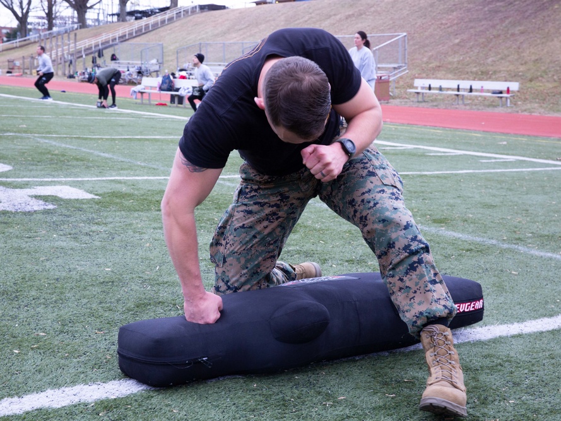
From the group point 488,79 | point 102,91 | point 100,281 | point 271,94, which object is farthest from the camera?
point 488,79

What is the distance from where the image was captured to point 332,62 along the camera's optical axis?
8.48 feet

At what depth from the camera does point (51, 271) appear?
362cm

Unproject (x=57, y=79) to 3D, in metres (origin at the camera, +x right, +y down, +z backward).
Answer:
(-13.82, -8.10, -39.85)

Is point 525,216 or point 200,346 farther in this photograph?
point 525,216

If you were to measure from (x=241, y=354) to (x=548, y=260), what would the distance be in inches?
105

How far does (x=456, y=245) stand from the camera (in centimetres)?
459

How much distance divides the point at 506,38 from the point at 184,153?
31660 millimetres

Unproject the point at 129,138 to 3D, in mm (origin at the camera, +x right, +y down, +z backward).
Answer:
(-2533, -1203, -10753)

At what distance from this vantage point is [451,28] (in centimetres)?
3508

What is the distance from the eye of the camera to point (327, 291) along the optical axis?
2.76 meters

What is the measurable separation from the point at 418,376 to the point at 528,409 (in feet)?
1.44

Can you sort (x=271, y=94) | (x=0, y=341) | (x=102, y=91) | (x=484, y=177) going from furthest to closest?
1. (x=102, y=91)
2. (x=484, y=177)
3. (x=0, y=341)
4. (x=271, y=94)

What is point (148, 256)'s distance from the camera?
406 cm

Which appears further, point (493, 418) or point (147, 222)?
point (147, 222)

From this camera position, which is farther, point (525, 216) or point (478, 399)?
point (525, 216)

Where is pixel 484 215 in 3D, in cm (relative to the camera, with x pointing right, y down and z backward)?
(180, 4, -569)

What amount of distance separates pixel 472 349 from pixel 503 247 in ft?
6.40

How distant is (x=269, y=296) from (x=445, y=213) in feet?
11.2

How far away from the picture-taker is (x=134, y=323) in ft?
8.37

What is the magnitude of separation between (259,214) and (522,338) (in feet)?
4.34

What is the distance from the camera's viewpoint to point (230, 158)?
8.89m

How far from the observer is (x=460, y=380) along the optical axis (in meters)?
2.34
